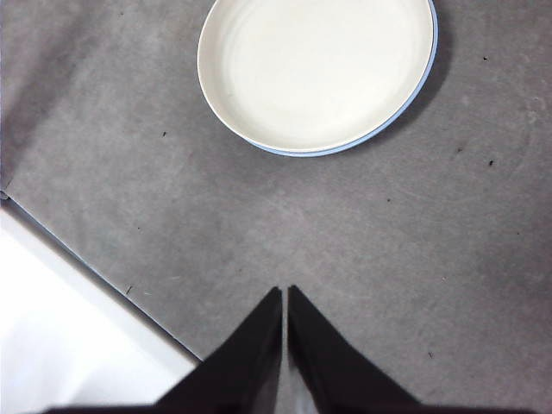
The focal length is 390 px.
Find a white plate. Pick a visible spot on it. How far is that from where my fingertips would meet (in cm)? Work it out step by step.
Where the fingertips would meet: at (285, 299), depth ≈ 12.3 cm
White plate: at (305, 78), depth ≈ 35.7 cm
Forward = object depth - fingertip depth = 35.7 - 12.3 = 23.4 cm
Right of the fingertips ≈ 2.0 cm
Down from the fingertips ≈ -14.7 cm
Total distance = √(forward² + right² + down²) = √(23.4² + 2.0² + (-14.7)²) = 27.7 cm
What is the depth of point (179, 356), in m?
0.335
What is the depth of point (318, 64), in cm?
35.6
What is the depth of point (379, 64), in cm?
33.4
